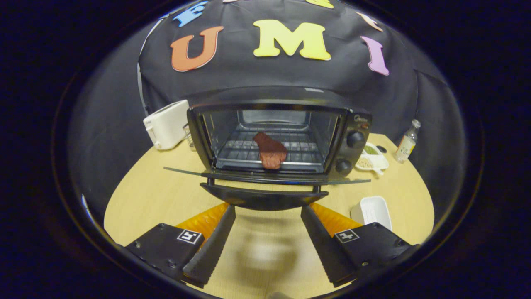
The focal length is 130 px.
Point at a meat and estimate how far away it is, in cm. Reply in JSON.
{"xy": [271, 150], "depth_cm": 28.3}
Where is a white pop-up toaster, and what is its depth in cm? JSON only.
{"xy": [164, 123], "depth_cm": 34.8}
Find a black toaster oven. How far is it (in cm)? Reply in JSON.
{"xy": [307, 117], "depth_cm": 43.3}
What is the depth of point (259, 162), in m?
0.298
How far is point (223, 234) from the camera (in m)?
0.090
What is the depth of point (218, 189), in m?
0.113
